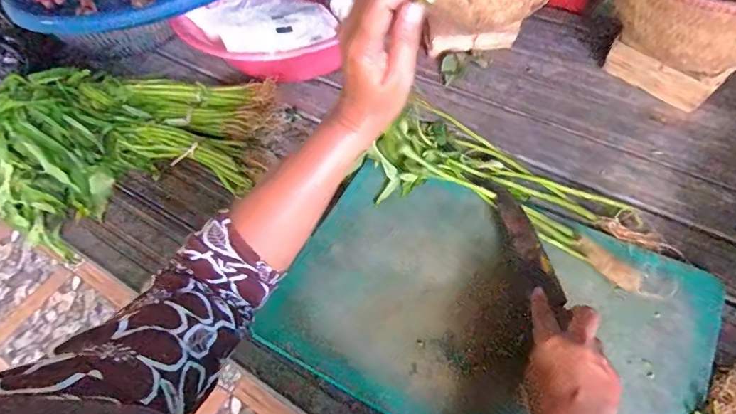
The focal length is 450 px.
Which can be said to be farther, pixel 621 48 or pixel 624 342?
pixel 621 48

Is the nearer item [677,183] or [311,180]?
[311,180]

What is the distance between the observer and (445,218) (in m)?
0.546

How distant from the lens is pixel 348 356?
1.594 ft

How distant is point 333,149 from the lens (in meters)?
0.387

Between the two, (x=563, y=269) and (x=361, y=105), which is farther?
(x=563, y=269)

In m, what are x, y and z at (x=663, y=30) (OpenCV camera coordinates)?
(0.339, -0.201, 0.506)

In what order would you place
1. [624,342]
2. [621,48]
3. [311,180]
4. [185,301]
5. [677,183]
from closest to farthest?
1. [185,301]
2. [311,180]
3. [624,342]
4. [677,183]
5. [621,48]

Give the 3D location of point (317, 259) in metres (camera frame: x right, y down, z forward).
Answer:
(-0.060, 0.065, 0.544)

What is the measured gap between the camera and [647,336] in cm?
44.8

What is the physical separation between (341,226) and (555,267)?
0.849ft

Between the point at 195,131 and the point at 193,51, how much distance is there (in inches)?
10.01

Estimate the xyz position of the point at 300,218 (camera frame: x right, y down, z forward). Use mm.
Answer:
(-60, 10, 404)

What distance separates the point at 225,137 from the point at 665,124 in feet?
2.072

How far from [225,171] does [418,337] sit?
0.354 metres

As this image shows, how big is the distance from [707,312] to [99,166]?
0.783m

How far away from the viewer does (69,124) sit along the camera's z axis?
65.5 cm

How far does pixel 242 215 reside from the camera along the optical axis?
0.390 m

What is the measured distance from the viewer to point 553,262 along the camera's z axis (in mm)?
505

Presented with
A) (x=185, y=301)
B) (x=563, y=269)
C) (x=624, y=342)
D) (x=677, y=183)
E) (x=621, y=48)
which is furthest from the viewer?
(x=621, y=48)

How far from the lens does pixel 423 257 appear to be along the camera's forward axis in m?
0.522

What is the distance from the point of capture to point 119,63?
0.795 m

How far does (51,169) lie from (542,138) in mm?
686
